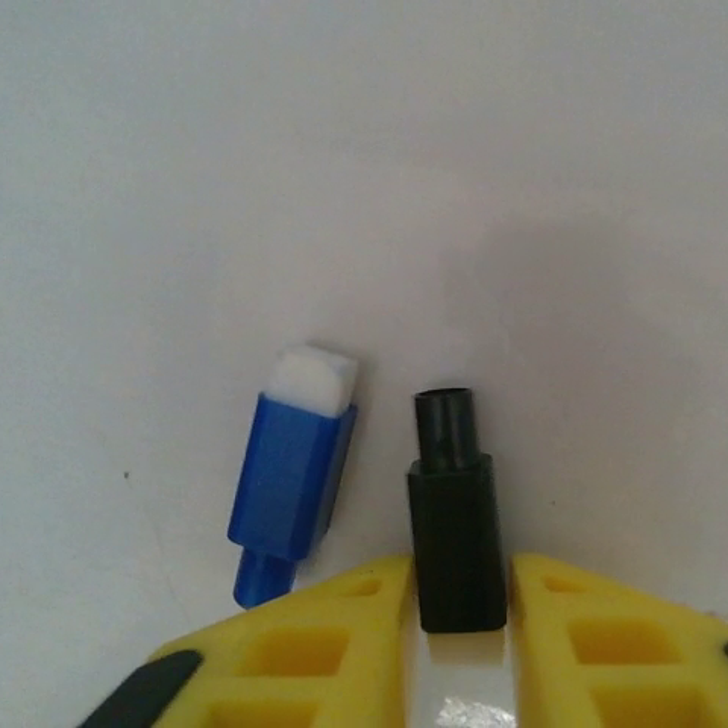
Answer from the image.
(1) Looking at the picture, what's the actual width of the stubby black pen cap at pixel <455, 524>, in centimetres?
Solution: 1.3 cm
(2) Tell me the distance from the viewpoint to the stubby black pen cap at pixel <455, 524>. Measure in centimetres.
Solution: 8.6 cm
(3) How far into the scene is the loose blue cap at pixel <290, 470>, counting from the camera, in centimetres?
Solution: 8.6 cm
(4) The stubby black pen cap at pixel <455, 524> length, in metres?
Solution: 0.036 m
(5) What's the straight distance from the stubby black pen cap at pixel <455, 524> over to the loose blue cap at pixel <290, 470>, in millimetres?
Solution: 25 mm
